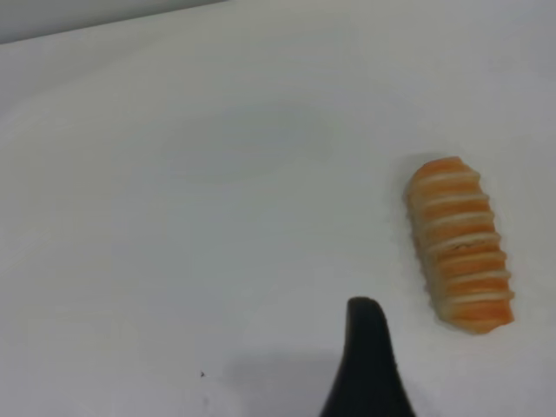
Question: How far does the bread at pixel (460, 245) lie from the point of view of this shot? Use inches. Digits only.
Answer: 16.7

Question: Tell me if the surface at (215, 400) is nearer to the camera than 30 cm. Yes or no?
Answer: no

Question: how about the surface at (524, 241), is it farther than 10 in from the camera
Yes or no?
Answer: yes

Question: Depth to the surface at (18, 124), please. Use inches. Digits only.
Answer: 20.9

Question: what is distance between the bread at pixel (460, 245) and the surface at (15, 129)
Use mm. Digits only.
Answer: 433

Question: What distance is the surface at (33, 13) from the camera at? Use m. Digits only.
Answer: 0.549

